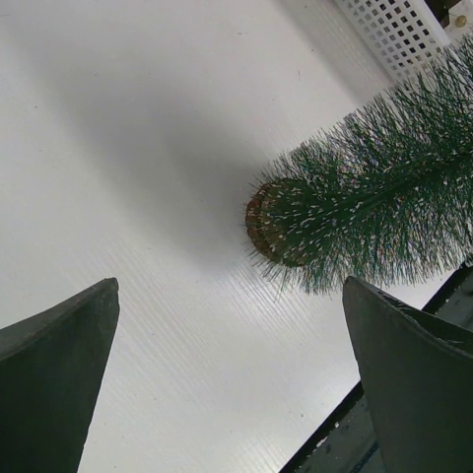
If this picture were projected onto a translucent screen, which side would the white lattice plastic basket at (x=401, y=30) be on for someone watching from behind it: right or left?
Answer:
Left.
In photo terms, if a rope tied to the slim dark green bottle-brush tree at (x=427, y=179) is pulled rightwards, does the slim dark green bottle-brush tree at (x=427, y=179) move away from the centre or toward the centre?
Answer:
Away from the centre.
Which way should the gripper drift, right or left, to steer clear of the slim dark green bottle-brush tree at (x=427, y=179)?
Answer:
Left.
